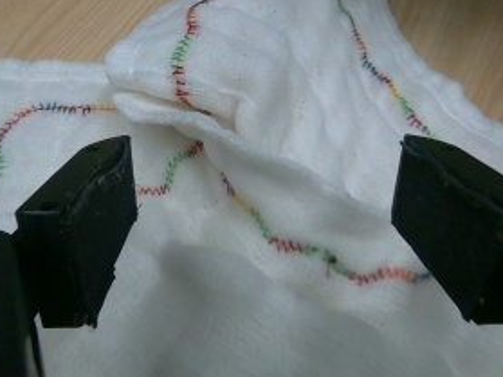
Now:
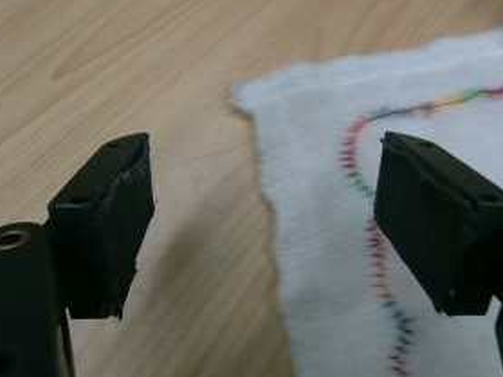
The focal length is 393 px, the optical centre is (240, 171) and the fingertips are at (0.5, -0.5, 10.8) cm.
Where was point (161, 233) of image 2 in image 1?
out of view
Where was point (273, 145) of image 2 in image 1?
out of view
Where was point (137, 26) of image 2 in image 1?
out of view
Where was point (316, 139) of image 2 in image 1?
out of view
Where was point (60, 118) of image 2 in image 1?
out of view
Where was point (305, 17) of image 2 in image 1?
out of view
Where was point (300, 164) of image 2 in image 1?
out of view
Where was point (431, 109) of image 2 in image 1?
[91, 110]
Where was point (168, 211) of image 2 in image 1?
out of view
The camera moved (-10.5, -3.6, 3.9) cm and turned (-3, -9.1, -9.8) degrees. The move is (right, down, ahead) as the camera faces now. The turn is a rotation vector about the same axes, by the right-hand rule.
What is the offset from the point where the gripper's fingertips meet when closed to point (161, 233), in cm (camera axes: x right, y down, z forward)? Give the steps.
Same point in image 1: out of view, so can't triangulate
Depth ≈ 11.9 cm
Right of the camera = (x − centre x) × depth / focal length = (161 − 240) × 11.9 / 393 = -2.4 cm
Down from the camera = (y − centre y) × depth / focal length = (233 − 171) × 11.9 / 393 = 1.9 cm
Offset = (right, down, depth) − fingertips = (-2.4, 1.9, 11.9) − (0.5, -0.5, 10.8) = (-2.9, 2.4, 1.1) cm
Would closing now pinch that exact spot? no
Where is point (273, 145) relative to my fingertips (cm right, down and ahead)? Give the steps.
Same point in image 1: out of view, so can't triangulate
Depth ≈ 13.2 cm
Right of the camera = (x − centre x) × depth / focal length = (273 − 240) × 13.2 / 393 = 1.1 cm
Down from the camera = (y − centre y) × depth / focal length = (145 − 171) × 13.2 / 393 = -0.9 cm
Offset = (right, down, depth) − fingertips = (1.1, -0.9, 13.2) − (0.5, -0.5, 10.8) = (0.6, -0.4, 2.4) cm
Would closing now pinch that exact spot? no
